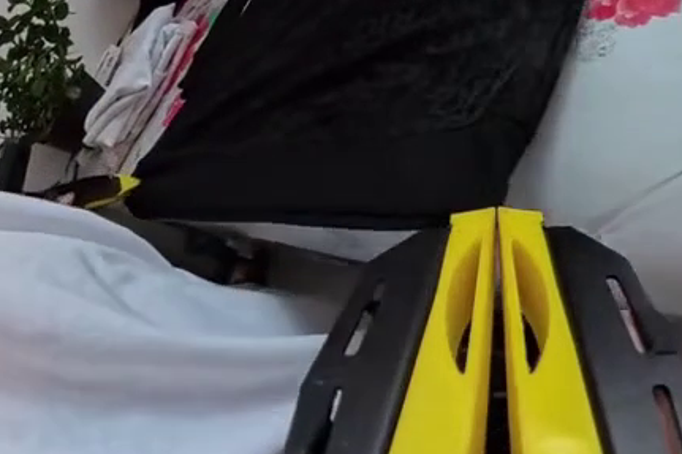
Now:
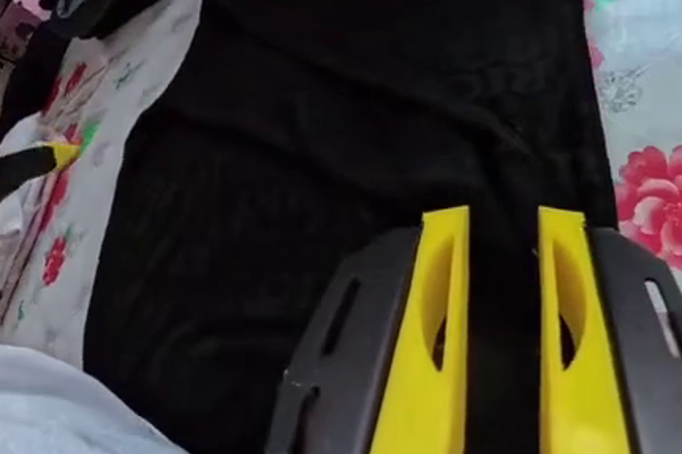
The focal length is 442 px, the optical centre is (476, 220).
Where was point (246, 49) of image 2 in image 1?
out of view
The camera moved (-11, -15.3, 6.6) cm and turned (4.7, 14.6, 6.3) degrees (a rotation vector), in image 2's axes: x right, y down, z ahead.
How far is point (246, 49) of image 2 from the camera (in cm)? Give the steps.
Same point in image 1: out of view, so can't triangulate
Depth by eye: about 47.9 cm
